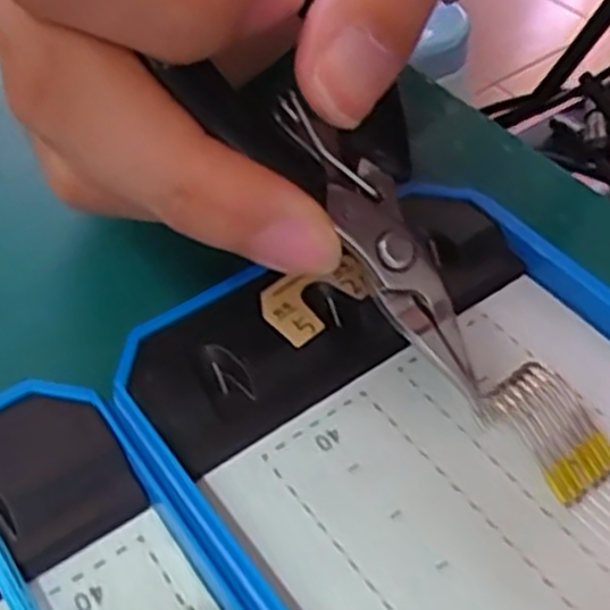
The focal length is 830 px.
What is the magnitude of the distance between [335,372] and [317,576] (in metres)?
0.036

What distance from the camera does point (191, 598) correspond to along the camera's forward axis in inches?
4.93

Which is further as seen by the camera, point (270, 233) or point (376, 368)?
point (376, 368)

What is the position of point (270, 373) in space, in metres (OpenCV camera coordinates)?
(-0.006, 0.012, 0.148)

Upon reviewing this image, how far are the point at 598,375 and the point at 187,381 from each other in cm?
7.4

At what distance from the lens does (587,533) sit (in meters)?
0.138

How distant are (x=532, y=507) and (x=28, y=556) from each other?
0.260 ft

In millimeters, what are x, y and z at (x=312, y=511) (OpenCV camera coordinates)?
(1, 33, 136)

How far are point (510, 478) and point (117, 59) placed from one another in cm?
9.2

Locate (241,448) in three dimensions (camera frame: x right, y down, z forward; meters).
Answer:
(-0.011, 0.024, 0.142)

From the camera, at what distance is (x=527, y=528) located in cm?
13.8

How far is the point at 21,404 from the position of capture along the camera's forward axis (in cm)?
13.7

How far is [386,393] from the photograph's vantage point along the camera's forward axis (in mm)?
152

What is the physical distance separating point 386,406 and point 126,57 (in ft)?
0.243

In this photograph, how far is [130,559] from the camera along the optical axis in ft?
0.421

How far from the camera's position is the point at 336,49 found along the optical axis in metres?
0.128

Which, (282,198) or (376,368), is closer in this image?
(282,198)

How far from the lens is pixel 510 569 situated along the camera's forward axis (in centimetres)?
13.3

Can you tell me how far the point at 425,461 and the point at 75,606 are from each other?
0.060 m

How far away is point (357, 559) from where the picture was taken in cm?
13.2

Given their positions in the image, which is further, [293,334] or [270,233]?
[293,334]
